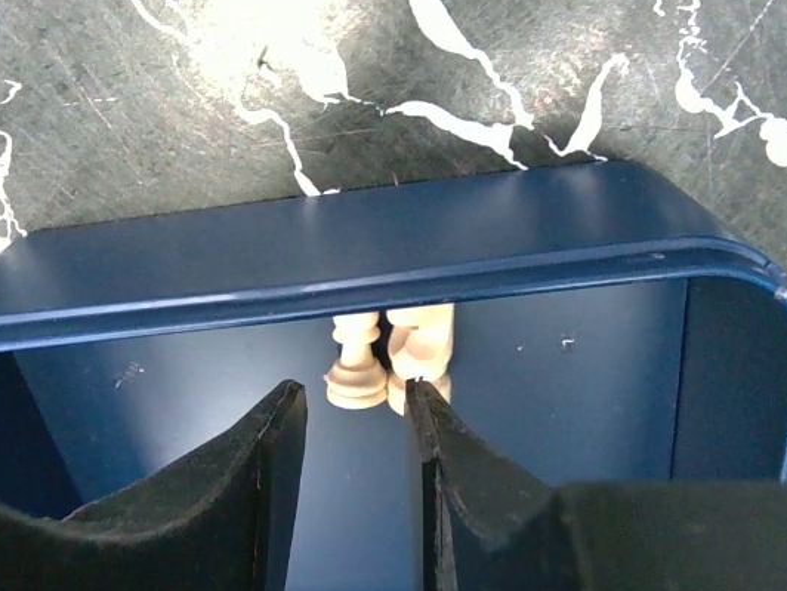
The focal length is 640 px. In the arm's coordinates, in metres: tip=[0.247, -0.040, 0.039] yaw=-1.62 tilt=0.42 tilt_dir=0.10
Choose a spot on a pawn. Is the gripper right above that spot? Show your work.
Pawn: at (354, 378)
Where the gripper would land: (356, 362)
Gap right in the image ≈ 0.000 m
Gap up in the image ≈ -0.004 m
Image right, in the arm's axes = (cos(yaw), sin(yaw)) = (cos(-1.62), sin(-1.62)) = (-0.049, -0.999)
Image up, in the arm's axes = (-sin(yaw), cos(yaw)) = (0.999, -0.049)
Move = gap right × image right + gap up × image up = 0.000 × (-0.049, -0.999) + (-0.004) × (0.999, -0.049) = (-0.004, 0.000) m
New position = tip + move = (0.247, -0.040) + (-0.004, 0.000) = (0.243, -0.040) m
Distance to move = √((-0.004)² + 0.000²) = 0.004 m
Lined up (within 0.02 m)? 0.004 < 0.02, so yes
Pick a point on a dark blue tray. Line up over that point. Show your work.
Dark blue tray: at (132, 372)
Where the gripper would land: (356, 362)
Gap right in the image ≈ -0.064 m
Gap up in the image ≈ -0.012 m
Image right, in the arm's axes = (cos(yaw), sin(yaw)) = (cos(-1.62), sin(-1.62)) = (-0.049, -0.999)
Image up, in the arm's axes = (-sin(yaw), cos(yaw)) = (0.999, -0.049)
Move = gap right × image right + gap up × image up = -0.064 × (-0.049, -0.999) + (-0.012) × (0.999, -0.049) = (-0.009, 0.065) m
New position = tip + move = (0.247, -0.040) + (-0.009, 0.065) = (0.238, 0.025) m
Distance to move = √((-0.009)² + 0.065²) = 0.066 m
Lined up before the move (within 0.02 m)? 0.066 ≥ 0.02, so no
